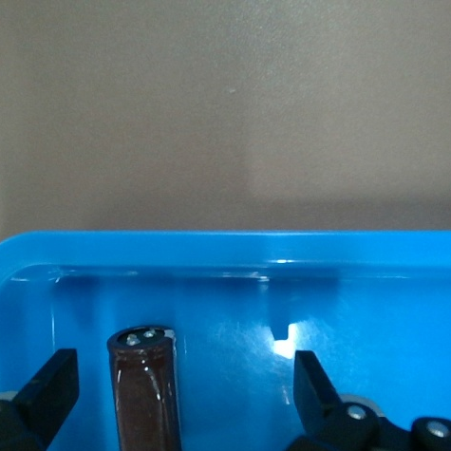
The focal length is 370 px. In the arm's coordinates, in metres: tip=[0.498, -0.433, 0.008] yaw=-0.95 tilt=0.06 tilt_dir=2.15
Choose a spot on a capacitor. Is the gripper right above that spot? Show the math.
Capacitor: pixel (146, 389)
Spot straight below the gripper: (189, 358)
Gap right in the picture ≈ -0.015 m
Gap up in the picture ≈ -0.003 m
Picture right, in the arm's axes = (cos(yaw), sin(yaw)) = (cos(-0.95), sin(-0.95)) = (0.582, -0.813)
Picture up, in the arm's axes = (-sin(yaw), cos(yaw)) = (0.813, 0.582)
Move = gap right · picture right + gap up · picture up = -0.015 · (0.582, -0.813) + (-0.003) · (0.813, 0.582) = (-0.011, 0.010) m
Target = tip + move = (0.498, -0.433) + (-0.011, 0.010) = (0.487, -0.423) m
Distance to move = √((-0.011)² + 0.010²) = 0.015 m
Lined up (within 0.02 m)? 0.015 < 0.02, so yes
